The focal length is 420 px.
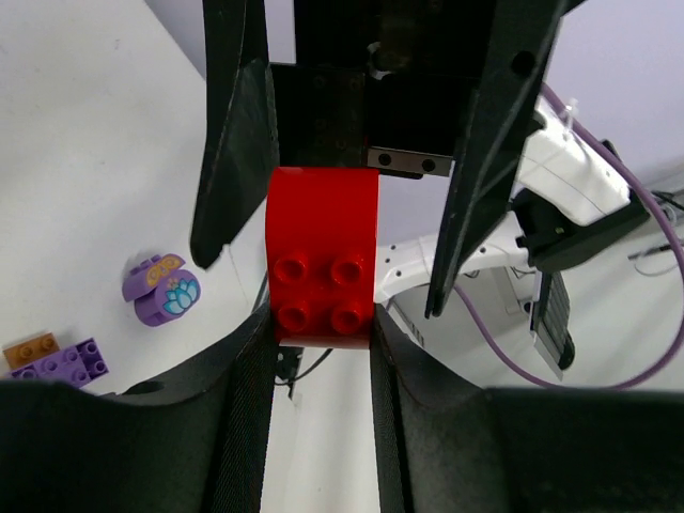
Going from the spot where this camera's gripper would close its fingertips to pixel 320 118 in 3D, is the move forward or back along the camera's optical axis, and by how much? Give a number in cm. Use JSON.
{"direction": "forward", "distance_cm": 2.1}

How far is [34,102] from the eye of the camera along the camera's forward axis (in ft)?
1.264

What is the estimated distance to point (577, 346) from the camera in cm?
115.2

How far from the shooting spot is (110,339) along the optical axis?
0.372 metres

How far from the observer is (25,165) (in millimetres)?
357

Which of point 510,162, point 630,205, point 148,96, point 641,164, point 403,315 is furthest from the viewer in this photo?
point 403,315

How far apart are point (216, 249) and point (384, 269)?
37.9cm

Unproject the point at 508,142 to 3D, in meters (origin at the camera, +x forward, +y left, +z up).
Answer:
(0.139, -0.056, 0.039)

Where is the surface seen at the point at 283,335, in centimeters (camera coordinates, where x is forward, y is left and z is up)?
(12.9, 1.7, -2.3)

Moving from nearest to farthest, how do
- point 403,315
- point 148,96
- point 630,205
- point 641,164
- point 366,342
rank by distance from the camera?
point 366,342 < point 630,205 < point 148,96 < point 641,164 < point 403,315

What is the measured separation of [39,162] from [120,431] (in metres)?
0.419

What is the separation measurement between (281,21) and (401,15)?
54.0 centimetres

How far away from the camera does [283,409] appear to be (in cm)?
54.9

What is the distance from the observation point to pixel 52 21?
1.422 feet

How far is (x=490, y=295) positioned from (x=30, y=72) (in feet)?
2.959

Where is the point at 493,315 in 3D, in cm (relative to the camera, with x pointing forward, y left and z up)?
(101.1, -37.0, -13.7)

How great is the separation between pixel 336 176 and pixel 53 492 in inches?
3.62

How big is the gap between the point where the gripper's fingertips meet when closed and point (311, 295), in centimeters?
3.0

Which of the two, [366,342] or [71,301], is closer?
[366,342]

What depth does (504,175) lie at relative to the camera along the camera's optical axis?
0.502ft

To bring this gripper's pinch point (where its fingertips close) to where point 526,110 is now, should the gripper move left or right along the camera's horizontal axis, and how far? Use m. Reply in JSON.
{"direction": "right", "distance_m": 0.064}

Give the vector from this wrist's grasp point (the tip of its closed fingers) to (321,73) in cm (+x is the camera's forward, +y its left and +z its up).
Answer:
(1.0, 0.1, 8.9)

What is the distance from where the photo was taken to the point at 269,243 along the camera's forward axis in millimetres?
114

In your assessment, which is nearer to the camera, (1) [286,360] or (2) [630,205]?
(2) [630,205]

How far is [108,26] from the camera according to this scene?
1.643ft

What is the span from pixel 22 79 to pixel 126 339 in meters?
0.259
